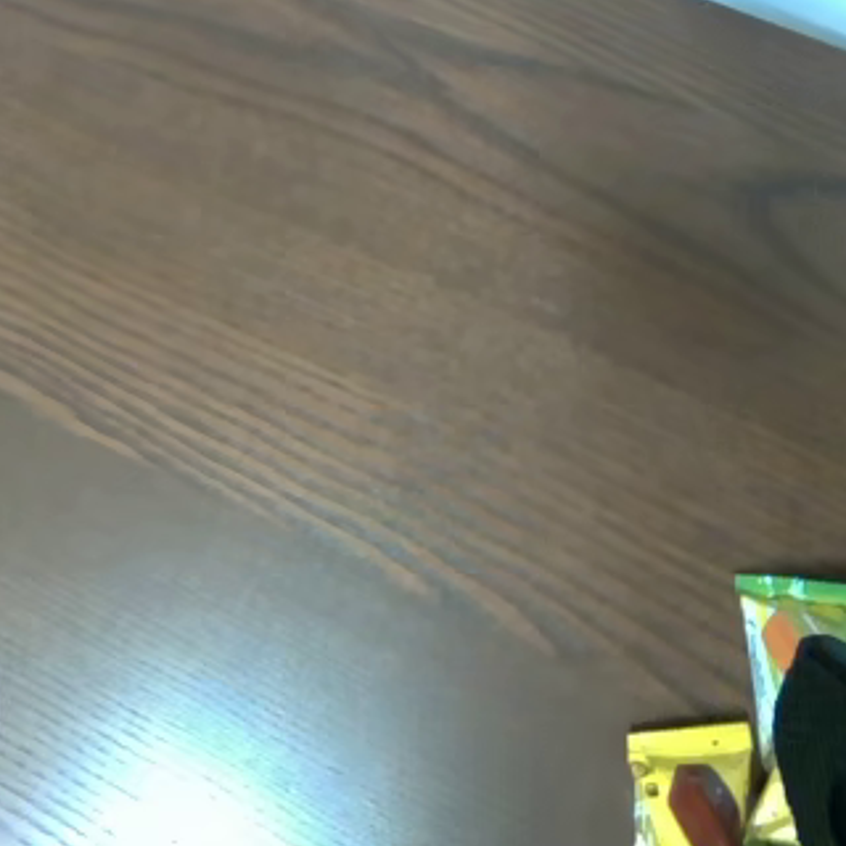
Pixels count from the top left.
- Please state the horizontal and vertical adjustment that aligns the gripper's axis with the yellow Le-mond packet located at (691,765).
- Right: 0.140 m, down: 0.250 m.
- how much further does the gripper need to advance to be level with the yellow Le-mond packet located at (691,765)
- Around 0.192 m.
